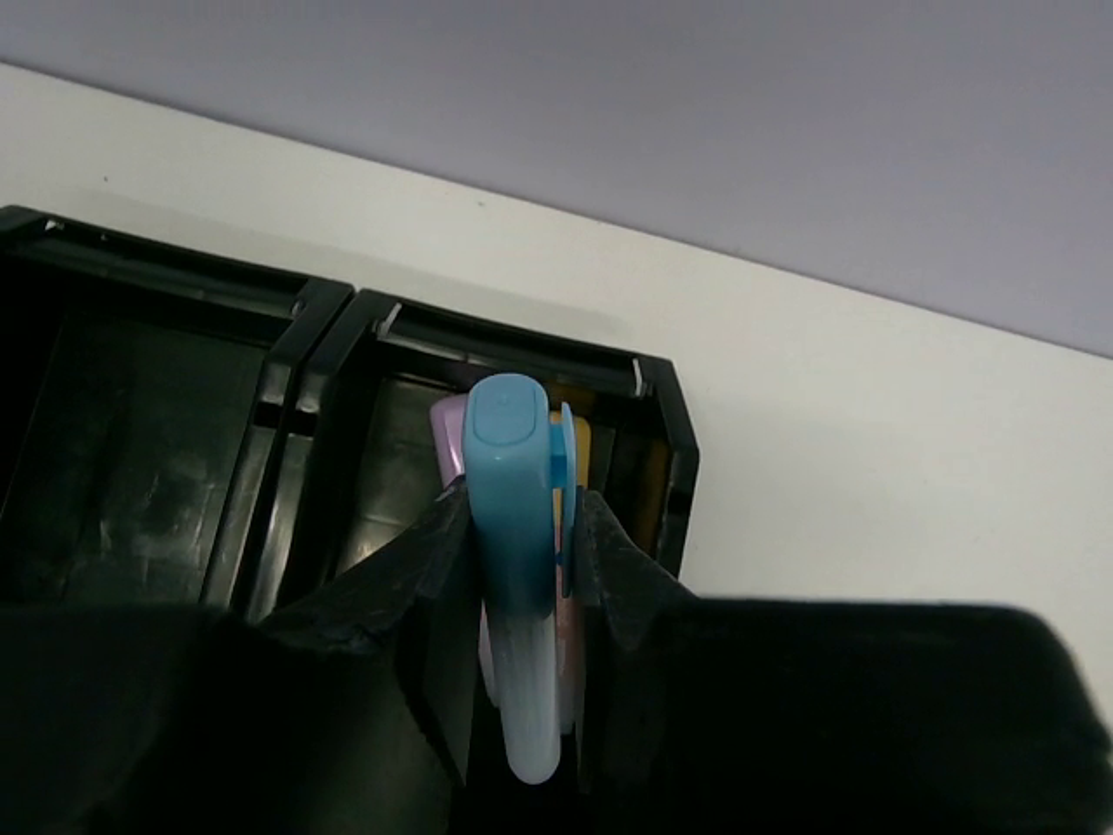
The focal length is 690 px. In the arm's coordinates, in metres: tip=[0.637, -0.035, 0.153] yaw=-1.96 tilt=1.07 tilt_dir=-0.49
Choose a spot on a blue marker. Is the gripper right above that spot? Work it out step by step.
Blue marker: pixel (508, 470)
Spot straight below the gripper: (528, 500)
Error right in the picture ~ -0.008 m
Error up in the picture ~ 0.001 m
Picture right, in the arm's axes = (cos(yaw), sin(yaw)) = (cos(-1.96), sin(-1.96)) = (-0.379, -0.925)
Picture up, in the arm's axes = (-sin(yaw), cos(yaw)) = (0.925, -0.379)
Move = error right * picture right + error up * picture up = -0.008 * (-0.379, -0.925) + 0.001 * (0.925, -0.379) = (0.004, 0.007) m
Goal = tip + move = (0.637, -0.035) + (0.004, 0.007) = (0.641, -0.028) m
Length of the move = sqrt(0.004**2 + 0.007**2) = 0.008 m
Lined up (within 0.02 m)? 0.008 < 0.02, so yes
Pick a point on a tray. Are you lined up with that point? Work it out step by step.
Tray: pixel (505, 341)
Spot straight below the gripper: (528, 500)
Error right in the picture ~ 0.002 m
Error up in the picture ~ 0.062 m
Picture right, in the arm's axes = (cos(yaw), sin(yaw)) = (cos(-1.96), sin(-1.96)) = (-0.379, -0.925)
Picture up, in the arm's axes = (-sin(yaw), cos(yaw)) = (0.925, -0.379)
Move = error right * picture right + error up * picture up = 0.002 * (-0.379, -0.925) + 0.062 * (0.925, -0.379) = (0.057, -0.025) m
Goal = tip + move = (0.637, -0.035) + (0.057, -0.025) = (0.694, -0.060) m
Length of the move = sqrt(0.057**2 + (-0.025)**2) = 0.062 m
Lined up (within 0.02 m)? 0.062 >= 0.02, so no
